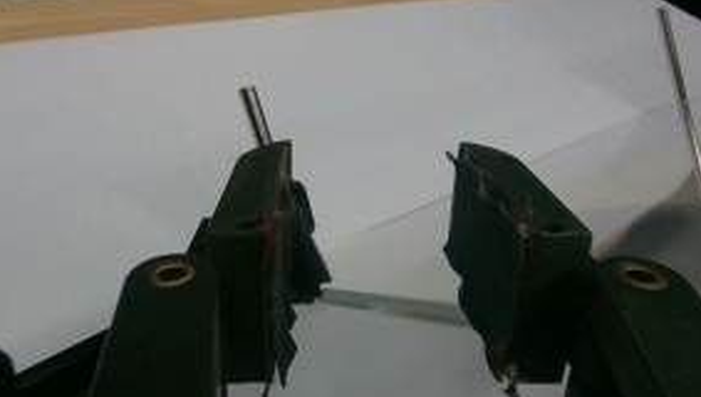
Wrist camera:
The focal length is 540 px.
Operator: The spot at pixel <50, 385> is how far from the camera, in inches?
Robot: About 2.5 inches.
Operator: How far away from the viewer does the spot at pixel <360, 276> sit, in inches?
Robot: It's about 8.2 inches away.
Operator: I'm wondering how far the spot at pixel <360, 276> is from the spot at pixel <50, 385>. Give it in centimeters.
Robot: Around 15.1 centimeters.
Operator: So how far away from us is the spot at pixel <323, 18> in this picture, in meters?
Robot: The spot at pixel <323, 18> sits about 0.353 meters away.
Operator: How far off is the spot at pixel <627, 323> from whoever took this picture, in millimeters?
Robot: The camera is 64 millimeters from the spot at pixel <627, 323>.
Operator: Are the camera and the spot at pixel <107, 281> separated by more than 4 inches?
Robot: yes
